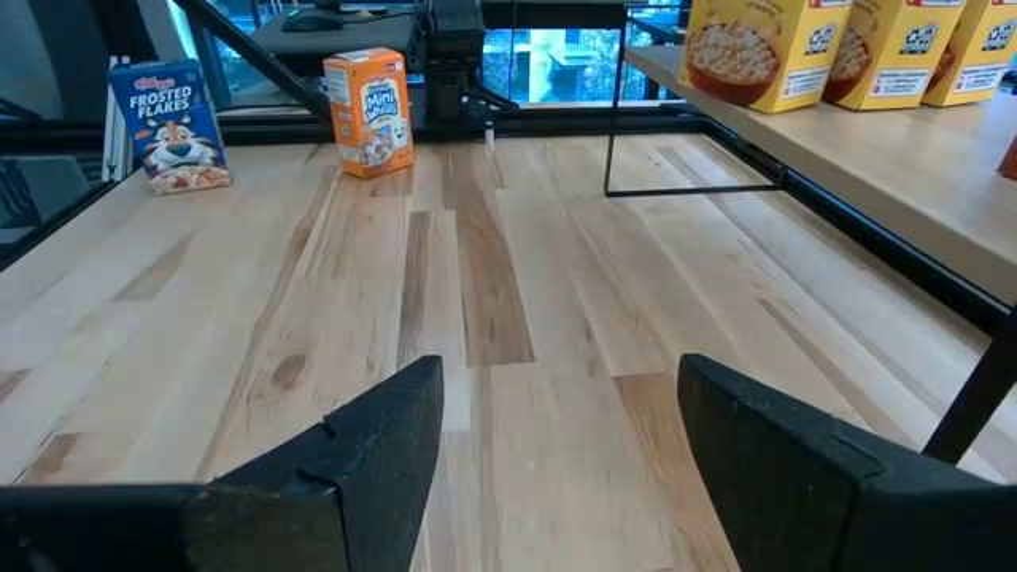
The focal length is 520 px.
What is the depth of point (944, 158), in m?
0.226
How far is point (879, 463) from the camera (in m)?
0.061
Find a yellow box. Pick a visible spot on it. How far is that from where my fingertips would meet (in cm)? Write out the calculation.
Where the fingertips would meet: pixel (567, 373), depth ≈ 10.9 cm
Yellow box: pixel (892, 48), depth ≈ 26.8 cm
Forward = object depth − fingertip depth = 26.8 − 10.9 = 15.9 cm
Right of the fingertips ≈ 18.6 cm
Down from the fingertips ≈ -14.3 cm
Straight-line distance = √(forward² + right² + down²) = √(15.9² + 18.6² + (-14.3)²) = 28.3 cm
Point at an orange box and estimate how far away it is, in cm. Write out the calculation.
Location: (366, 73)
Edges: (361, 52), (380, 174)
Size in pixels = √((380 − 361)² + (174 − 52)²) = 123 px
Physical size ≈ 12.8 cm
Depth = focal length × physical size ÷ size in pixels = 520 × 12.8 ÷ 123 = 54.1 cm
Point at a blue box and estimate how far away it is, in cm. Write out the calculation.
Location: (161, 92)
Edges: (151, 63), (190, 189)
Size in pixels = √((190 − 151)² + (189 − 63)²) = 132 px
Physical size ≈ 12.2 cm
Depth = focal length × physical size ÷ size in pixels = 520 × 12.2 ÷ 132 = 48.1 cm
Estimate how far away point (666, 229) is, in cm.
48.6
